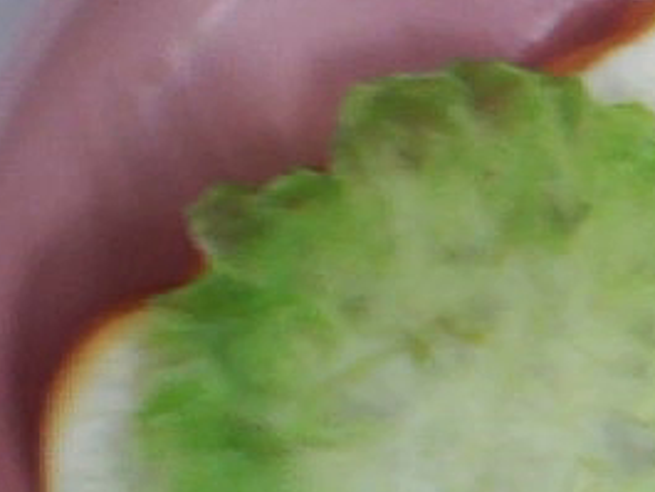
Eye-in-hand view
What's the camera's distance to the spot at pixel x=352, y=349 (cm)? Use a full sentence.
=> The spot at pixel x=352, y=349 is at a depth of 17.0 cm.
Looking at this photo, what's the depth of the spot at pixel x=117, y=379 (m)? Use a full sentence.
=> The spot at pixel x=117, y=379 has a depth from the camera of 0.162 m.
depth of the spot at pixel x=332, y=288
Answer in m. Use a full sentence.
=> From the lens, the spot at pixel x=332, y=288 is about 0.168 m away.
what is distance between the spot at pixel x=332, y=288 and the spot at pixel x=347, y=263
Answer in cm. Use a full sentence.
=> A straight line from the spot at pixel x=332, y=288 to the spot at pixel x=347, y=263 would be 0.4 cm long.
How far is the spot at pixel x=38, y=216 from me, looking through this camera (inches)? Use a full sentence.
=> From the lens, the spot at pixel x=38, y=216 is about 6.6 in away.
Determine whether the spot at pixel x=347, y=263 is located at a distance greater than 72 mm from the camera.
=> yes
